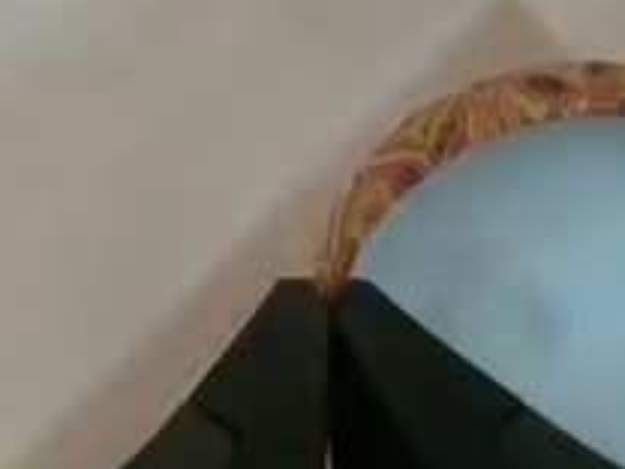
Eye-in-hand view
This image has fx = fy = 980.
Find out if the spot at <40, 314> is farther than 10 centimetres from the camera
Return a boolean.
True
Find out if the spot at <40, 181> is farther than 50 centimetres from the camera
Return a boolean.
False
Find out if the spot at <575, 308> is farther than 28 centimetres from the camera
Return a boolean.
False
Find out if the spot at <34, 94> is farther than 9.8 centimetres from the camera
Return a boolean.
True
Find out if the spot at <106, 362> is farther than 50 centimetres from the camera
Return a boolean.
False
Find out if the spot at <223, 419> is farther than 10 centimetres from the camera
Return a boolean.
False
